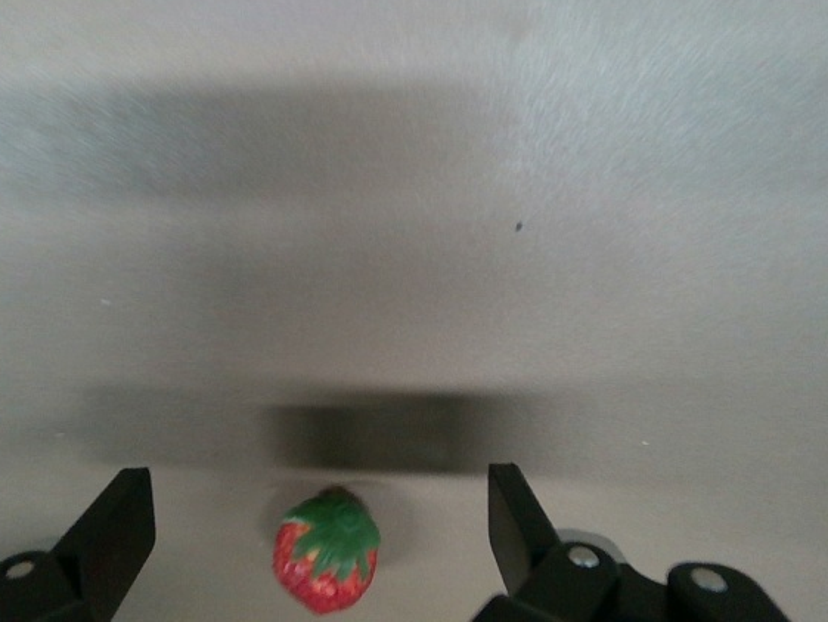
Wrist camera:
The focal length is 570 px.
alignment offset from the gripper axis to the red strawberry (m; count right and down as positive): (+0.002, +0.019)
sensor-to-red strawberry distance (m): 0.167
